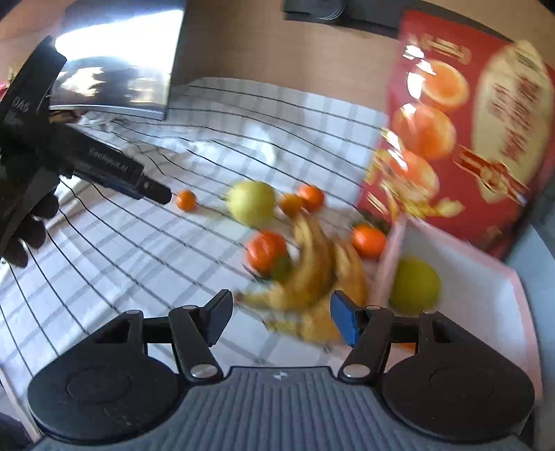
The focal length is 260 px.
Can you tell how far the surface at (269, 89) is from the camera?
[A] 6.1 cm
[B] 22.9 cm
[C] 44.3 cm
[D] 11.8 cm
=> [C] 44.3 cm
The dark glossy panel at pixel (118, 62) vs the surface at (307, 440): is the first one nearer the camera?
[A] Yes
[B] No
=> [B] No
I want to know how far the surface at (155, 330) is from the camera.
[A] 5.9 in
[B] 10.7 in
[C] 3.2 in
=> [C] 3.2 in
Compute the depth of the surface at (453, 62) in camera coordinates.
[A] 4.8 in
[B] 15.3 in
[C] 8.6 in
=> [C] 8.6 in
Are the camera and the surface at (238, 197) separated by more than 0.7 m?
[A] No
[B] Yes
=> [A] No
